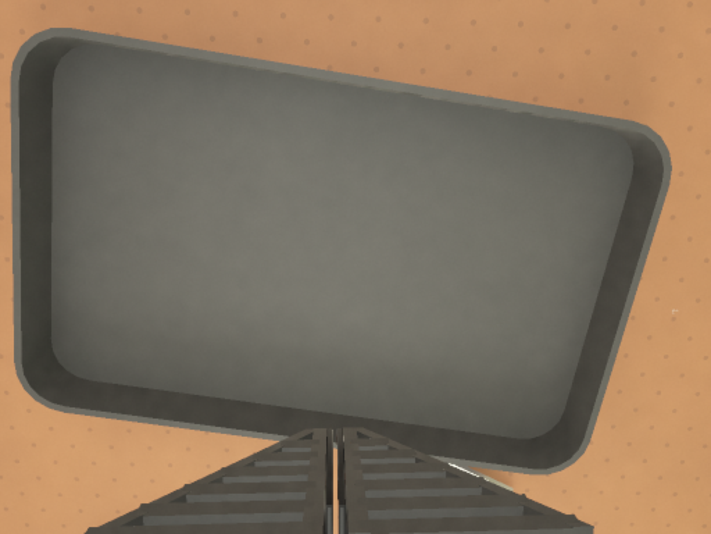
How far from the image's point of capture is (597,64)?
0.770ft

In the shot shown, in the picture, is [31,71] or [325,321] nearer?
[31,71]

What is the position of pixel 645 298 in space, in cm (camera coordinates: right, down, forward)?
(13.7, 1.5, 26.4)

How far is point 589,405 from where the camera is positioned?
25.2 cm

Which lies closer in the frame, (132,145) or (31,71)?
(31,71)

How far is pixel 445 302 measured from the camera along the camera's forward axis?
0.260 meters

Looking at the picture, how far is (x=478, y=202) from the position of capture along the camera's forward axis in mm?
248

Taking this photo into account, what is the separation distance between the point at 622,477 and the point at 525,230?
0.481ft

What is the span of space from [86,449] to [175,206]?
0.454ft

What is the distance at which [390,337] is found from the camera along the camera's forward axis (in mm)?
265

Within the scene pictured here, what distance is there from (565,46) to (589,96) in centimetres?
2.3

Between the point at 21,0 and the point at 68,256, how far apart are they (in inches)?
4.21

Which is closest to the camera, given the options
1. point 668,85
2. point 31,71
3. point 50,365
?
point 31,71

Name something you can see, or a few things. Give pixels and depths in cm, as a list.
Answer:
- tray (320, 251): 25.3 cm

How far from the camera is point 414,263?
10.05 inches

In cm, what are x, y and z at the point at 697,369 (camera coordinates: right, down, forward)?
(16.8, 5.0, 27.4)

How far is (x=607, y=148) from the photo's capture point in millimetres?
241

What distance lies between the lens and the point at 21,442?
0.284 metres
